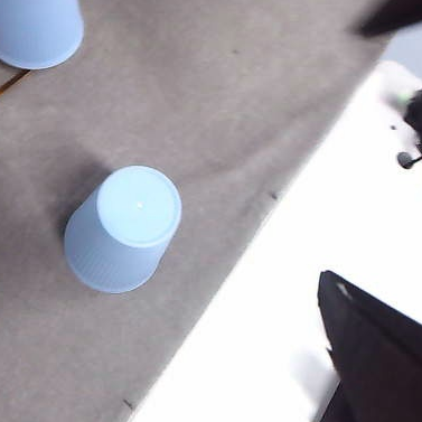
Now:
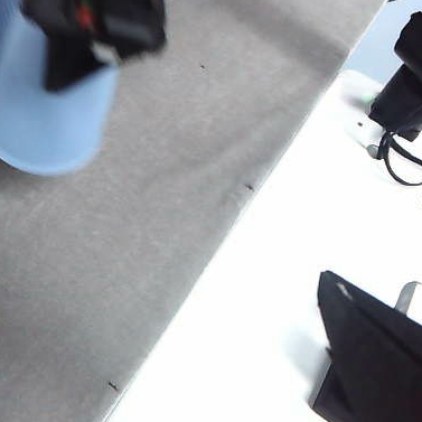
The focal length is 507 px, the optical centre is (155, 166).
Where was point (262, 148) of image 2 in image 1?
[290, 152]
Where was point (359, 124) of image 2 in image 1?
[393, 128]
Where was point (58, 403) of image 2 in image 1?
[75, 419]
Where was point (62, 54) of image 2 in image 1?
moved
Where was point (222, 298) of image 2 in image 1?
[237, 316]
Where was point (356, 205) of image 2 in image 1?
[379, 220]
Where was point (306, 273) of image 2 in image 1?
hidden
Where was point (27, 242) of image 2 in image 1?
[47, 251]
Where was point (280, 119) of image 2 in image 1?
[311, 118]
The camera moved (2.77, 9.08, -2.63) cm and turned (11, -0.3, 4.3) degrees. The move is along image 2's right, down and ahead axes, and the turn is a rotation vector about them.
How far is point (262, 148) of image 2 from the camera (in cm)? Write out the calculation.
In image 1: (290, 152)
Lens distortion: small
With the camera's turn undone = (290, 152) rotated by (-11, 0.3, -4.3) degrees = (297, 240)
Parallax in y = 240 − 148 = 92 px
Pixels from centre = 240 − 166 = 74 px
Depth = (focal length × move down − pixels from centre × move ahead) / parallax = (507 × 9.08 − 74 × (-2.63)) / 92 = (4603.56 − (-194.62)) / 92 = 4798.18 / 92 = 52.2 cm
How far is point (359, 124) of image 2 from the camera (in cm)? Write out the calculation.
In image 1: (393, 128)
Lens distortion: small
With the camera's turn undone = (393, 128) rotated by (-11, 0.3, -4.3) degrees = (397, 208)
Parallax in y = 208 − 124 = 84 px
Pixels from centre = 208 − 166 = 42 px
Depth = (focal length × move down − pixels from centre × move ahead) / parallax = (507 × 9.08 − 42 × (-2.63)) / 84 = (4603.56 − (-110.46)) / 84 = 4714.02 / 84 = 56.1 cm
